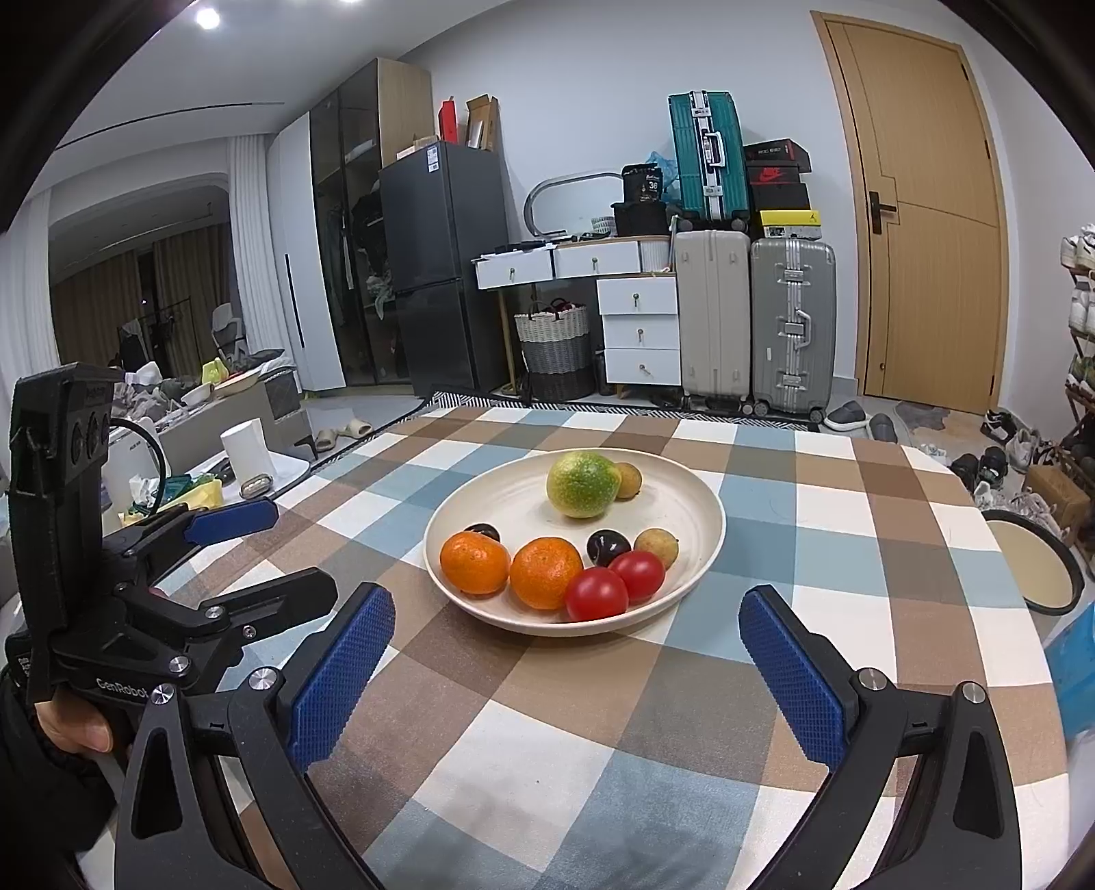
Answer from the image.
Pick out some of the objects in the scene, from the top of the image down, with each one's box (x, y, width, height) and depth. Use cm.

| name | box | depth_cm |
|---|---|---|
| teal suitcase | [669, 91, 81, 140] | 119.9 |
| shoe box | [744, 139, 68, 34] | 117.6 |
| black refrigerator | [380, 142, 128, 255] | 172.2 |
| shoe box | [747, 161, 54, 26] | 127.3 |
| shoe box | [749, 182, 62, 29] | 127.1 |
| shoe box | [759, 209, 64, 31] | 126.4 |
| gray suitcase | [675, 231, 76, 176] | 144.1 |
| gray suitcase | [751, 238, 85, 185] | 130.5 |
| woven laundry basket | [515, 299, 80, 102] | 185.2 |
| white plate | [424, 448, 302, 189] | 33.9 |
| green citrus fruit | [547, 451, 74, 68] | 28.1 |
| black plum | [587, 529, 45, 39] | 24.4 |
| red tomato | [609, 550, 56, 52] | 21.5 |
| red tomato | [565, 567, 63, 55] | 19.7 |

